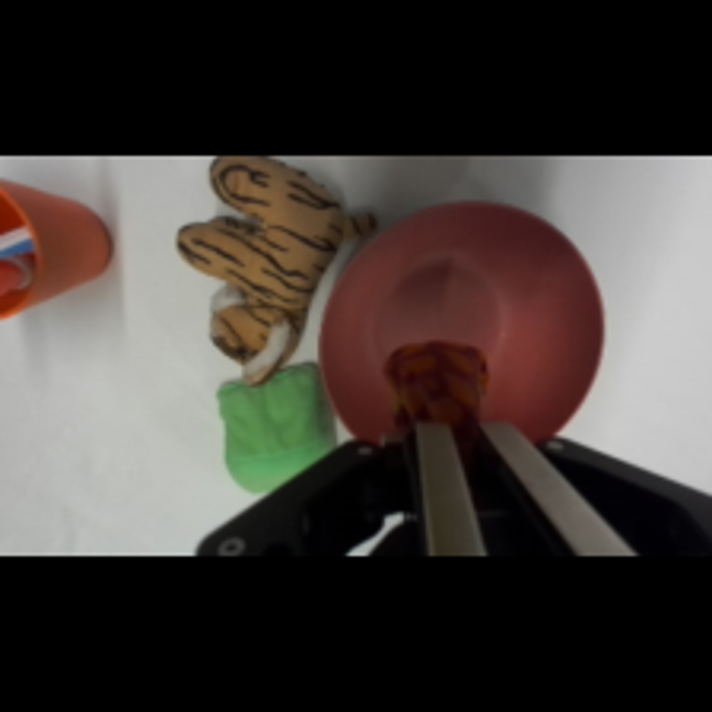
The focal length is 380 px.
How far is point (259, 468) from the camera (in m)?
0.272
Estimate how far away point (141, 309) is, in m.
0.286
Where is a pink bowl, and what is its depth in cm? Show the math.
Location: (526, 271)
Edges: (322, 322), (602, 322)
Span in the image = 602 - 322 = 280 px
True span ≈ 17.1 cm
Depth = focal length × true span / span in the image = 380 × 17.1 / 280 = 23.2 cm
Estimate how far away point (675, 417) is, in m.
0.318
